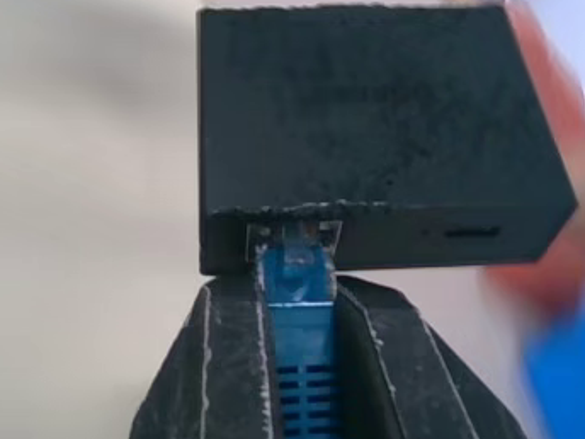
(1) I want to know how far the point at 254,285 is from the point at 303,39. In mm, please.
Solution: 41 mm
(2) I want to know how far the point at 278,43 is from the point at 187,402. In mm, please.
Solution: 62 mm
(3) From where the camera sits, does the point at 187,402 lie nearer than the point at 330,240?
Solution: yes
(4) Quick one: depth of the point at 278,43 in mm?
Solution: 106 mm
